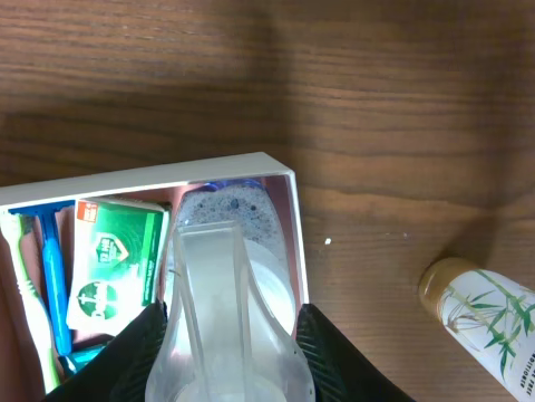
gripper advance needed to reach the toothbrush at pixel <9, 221> (metres) = 0.119
the toothbrush at pixel <9, 221> left or right of hand = left
the Pantene bottle at pixel <522, 334> left/right of gripper = right
fingertips to the Pantene bottle at pixel <522, 334> along approach axis (metres) = 0.066
